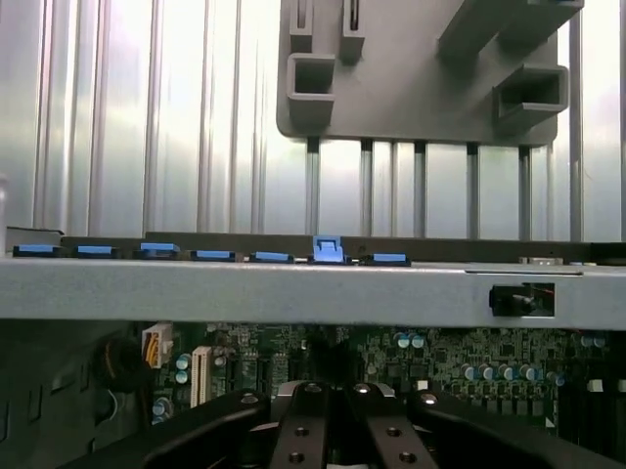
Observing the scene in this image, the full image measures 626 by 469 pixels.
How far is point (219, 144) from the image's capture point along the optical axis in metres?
0.280

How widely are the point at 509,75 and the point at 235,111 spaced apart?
0.193m

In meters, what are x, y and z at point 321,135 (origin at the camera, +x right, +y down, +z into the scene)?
(0.007, -0.076, 0.281)

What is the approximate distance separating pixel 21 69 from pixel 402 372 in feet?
1.124

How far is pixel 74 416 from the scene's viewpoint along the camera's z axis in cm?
18.2

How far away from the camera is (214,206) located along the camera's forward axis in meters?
0.278

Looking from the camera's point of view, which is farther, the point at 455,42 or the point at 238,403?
the point at 455,42

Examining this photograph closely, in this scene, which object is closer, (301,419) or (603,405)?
(301,419)

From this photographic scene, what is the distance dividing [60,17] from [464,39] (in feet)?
0.948

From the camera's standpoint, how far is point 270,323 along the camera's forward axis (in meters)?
0.111

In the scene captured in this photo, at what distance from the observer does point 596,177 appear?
11.36 inches

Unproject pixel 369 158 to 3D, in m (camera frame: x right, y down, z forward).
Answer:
(0.042, -0.060, 0.287)

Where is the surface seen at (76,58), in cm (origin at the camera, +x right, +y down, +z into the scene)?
(-17.2, -13.3, 27.8)

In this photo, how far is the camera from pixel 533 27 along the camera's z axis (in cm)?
26.7

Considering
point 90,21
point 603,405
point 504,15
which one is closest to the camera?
point 504,15

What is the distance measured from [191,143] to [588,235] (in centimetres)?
30.3

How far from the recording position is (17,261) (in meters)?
0.109

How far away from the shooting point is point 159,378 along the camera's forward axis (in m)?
0.255

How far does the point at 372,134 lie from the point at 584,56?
0.178 m

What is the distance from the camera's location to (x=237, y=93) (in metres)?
0.283

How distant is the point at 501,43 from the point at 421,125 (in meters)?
0.087

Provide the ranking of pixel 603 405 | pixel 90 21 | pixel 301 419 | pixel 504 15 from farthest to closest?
pixel 90 21, pixel 603 405, pixel 504 15, pixel 301 419
